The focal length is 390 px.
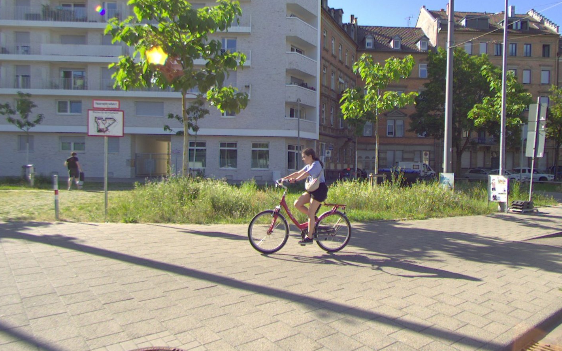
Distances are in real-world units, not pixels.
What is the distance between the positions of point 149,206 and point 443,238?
6.53 meters

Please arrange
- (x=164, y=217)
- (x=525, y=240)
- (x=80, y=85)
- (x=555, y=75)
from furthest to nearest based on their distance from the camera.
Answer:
1. (x=555, y=75)
2. (x=80, y=85)
3. (x=164, y=217)
4. (x=525, y=240)

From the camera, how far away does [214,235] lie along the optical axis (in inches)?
284

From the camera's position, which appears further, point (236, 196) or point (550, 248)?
point (236, 196)

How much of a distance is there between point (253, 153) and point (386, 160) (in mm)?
19376

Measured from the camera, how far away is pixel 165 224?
8.39 meters

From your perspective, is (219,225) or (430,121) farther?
(430,121)

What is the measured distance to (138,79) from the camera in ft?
36.2

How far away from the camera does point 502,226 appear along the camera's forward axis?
9.65 meters

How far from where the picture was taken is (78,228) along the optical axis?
25.0 ft

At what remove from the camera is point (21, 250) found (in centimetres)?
585

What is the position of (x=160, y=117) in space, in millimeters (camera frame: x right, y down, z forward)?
(-10361, -4777, 34409)

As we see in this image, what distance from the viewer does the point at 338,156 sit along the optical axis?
4404 cm

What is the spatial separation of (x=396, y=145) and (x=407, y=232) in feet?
140

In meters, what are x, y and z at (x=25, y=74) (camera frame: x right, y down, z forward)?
(-21.77, -8.32, 34.83)

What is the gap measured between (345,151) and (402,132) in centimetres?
868

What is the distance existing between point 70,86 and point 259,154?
58.4ft

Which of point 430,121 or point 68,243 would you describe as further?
point 430,121

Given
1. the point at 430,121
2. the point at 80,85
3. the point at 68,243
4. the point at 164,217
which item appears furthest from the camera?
the point at 80,85

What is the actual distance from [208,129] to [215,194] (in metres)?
24.9

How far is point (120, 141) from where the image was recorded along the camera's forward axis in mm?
35002

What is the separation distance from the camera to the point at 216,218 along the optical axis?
924cm

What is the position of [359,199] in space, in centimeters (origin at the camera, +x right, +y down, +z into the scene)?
(249, 71, 1220)
